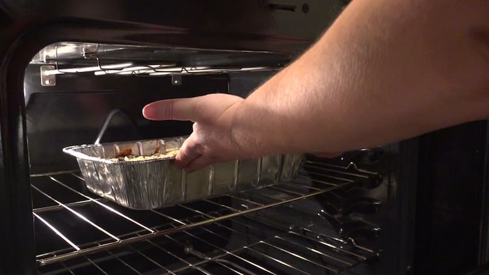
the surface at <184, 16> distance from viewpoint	33 inches
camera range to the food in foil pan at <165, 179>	39 inches
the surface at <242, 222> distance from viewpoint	56 inches
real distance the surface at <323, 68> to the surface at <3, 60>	13 inches
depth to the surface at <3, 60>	29 inches
